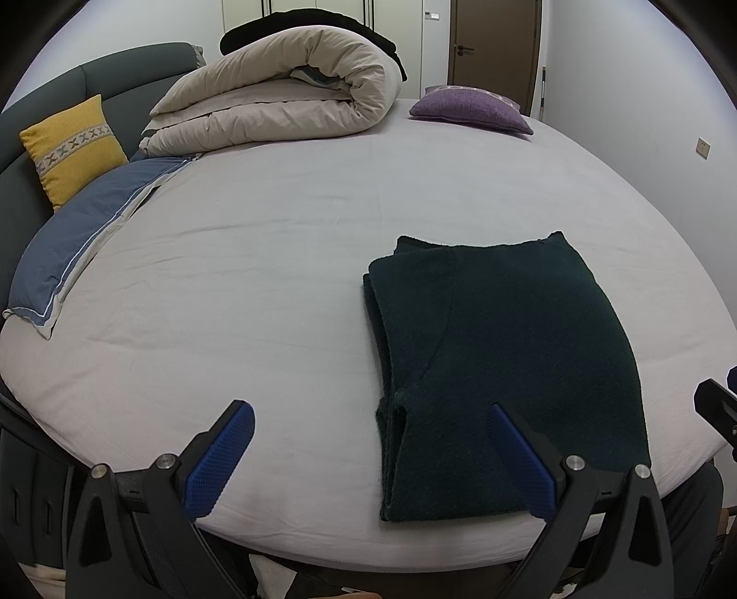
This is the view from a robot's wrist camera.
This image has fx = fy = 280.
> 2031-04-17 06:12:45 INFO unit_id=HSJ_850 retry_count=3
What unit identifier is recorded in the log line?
The recorded unit identifier is HSJ_850.
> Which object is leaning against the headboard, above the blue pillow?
A yellow cushion
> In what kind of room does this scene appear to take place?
A bedroom
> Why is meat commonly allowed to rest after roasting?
Resting allows the juices to redistribute, so that the meat remains moist when it is carved.
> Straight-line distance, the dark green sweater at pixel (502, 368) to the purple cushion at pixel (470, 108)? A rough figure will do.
88cm
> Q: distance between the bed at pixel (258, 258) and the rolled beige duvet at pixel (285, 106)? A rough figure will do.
57cm
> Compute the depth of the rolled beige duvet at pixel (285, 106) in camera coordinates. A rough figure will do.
59cm
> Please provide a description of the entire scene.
A folded dark green garment lies on a large bed covered with a pale sheet, with two gripper fingers bearing blue pads in the foreground. A rolled beige duvet, a purple cushion, a blue pillow and a yellow cushion are arranged farther back on the bed. White walls and a brown door are visible in the background.
